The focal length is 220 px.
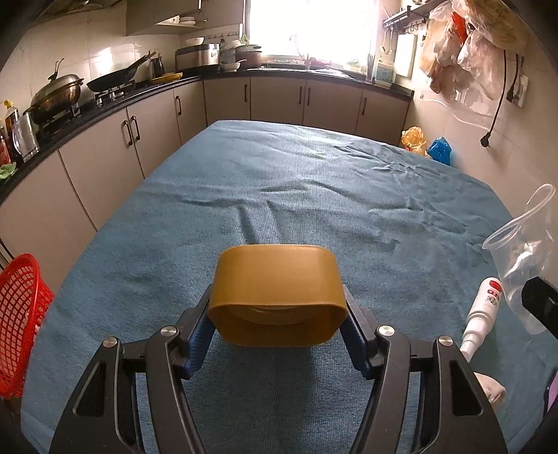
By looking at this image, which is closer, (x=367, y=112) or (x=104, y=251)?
(x=104, y=251)

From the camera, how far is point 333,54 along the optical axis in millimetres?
1287

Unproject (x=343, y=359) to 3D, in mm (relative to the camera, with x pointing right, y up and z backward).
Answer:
(42, -81, -113)

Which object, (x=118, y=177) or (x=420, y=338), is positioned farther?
(x=118, y=177)

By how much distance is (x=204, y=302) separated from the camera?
3.70 inches

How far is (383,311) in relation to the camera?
0.451 feet

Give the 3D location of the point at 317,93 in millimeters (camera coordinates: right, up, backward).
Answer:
(258, 888, -1151)

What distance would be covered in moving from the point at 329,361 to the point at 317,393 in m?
0.02

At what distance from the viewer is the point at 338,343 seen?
4.79 inches

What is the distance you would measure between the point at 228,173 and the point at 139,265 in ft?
0.51

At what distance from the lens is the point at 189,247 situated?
0.17 m

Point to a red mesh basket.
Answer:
[19,325]

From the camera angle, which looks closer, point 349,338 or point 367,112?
point 349,338

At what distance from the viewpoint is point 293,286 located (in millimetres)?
83

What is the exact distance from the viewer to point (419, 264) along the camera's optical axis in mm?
169

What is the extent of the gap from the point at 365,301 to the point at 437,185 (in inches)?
11.13

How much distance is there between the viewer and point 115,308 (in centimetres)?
12.0

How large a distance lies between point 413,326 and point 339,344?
64mm

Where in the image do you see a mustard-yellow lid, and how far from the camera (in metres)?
(277,297), 0.079 metres
